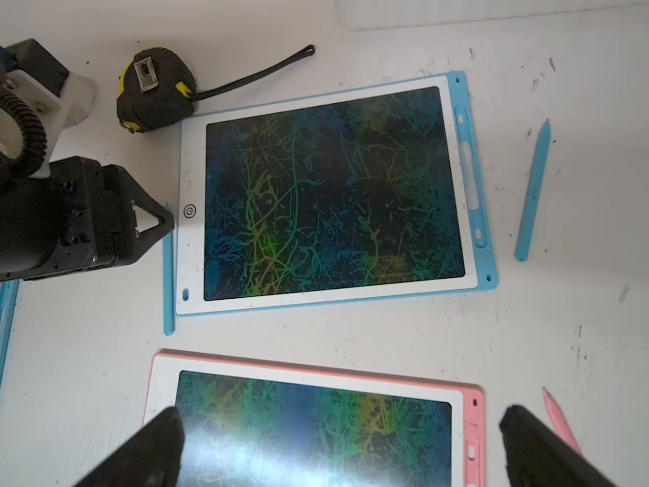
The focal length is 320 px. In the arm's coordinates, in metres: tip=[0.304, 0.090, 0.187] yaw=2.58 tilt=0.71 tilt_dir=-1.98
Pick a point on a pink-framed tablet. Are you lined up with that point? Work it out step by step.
Pink-framed tablet: pixel (317, 450)
Going straight down, the gripper lands at: (363, 366)
Gap right in the image ≈ -0.038 m
Gap up in the image ≈ -0.060 m
Image right, in the arm's axes = (cos(yaw), sin(yaw)) = (cos(2.58), sin(2.58)) = (-0.846, 0.533)
Image up, in the arm's axes = (-sin(yaw), cos(yaw)) = (-0.533, -0.846)
Move = gap right · image right + gap up · image up = -0.038 · (-0.846, 0.533) + (-0.060) · (-0.533, -0.846) = (0.064, 0.031) m
New position = tip + move = (0.304, 0.090) + (0.064, 0.031) = (0.368, 0.121) m
Length of the move = √(0.064² + 0.031²) = 0.071 m
Lined up (within 0.02 m)? 0.071 ≥ 0.02, so no
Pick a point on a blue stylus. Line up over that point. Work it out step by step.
Blue stylus: pixel (534, 191)
Going straight down, the gripper lands at: (363, 366)
Gap right in the image ≈ 0.143 m
Gap up in the image ≈ 0.131 m
Image right, in the arm's axes = (cos(yaw), sin(yaw)) = (cos(2.58), sin(2.58)) = (-0.846, 0.533)
Image up, in the arm's axes = (-sin(yaw), cos(yaw)) = (-0.533, -0.846)
Move = gap right · image right + gap up · image up = 0.143 · (-0.846, 0.533) + 0.131 · (-0.533, -0.846) = (-0.191, -0.035) m
New position = tip + move = (0.304, 0.090) + (-0.191, -0.035) = (0.113, 0.055) m
Length of the move = √((-0.191)² + (-0.035)²) = 0.194 m
Lined up to begin with (within 0.02 m)? 0.194 ≥ 0.02, so no
